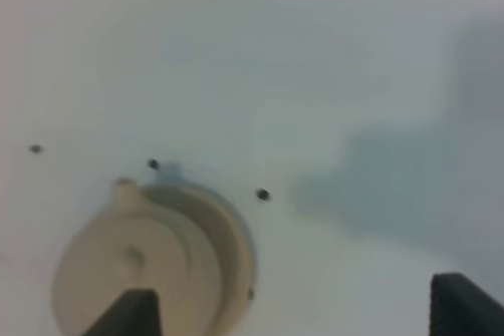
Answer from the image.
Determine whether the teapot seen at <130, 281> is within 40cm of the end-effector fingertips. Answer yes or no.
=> yes
